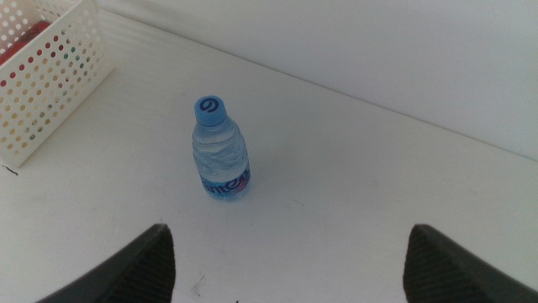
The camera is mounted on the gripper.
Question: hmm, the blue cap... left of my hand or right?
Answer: left

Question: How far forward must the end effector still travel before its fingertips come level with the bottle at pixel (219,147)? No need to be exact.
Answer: 300 mm

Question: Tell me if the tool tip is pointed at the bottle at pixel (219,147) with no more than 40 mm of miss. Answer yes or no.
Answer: no

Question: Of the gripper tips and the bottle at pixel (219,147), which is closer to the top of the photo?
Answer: the bottle at pixel (219,147)

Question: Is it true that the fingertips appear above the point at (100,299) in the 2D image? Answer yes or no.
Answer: yes

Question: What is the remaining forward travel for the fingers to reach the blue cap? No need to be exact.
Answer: 282 mm

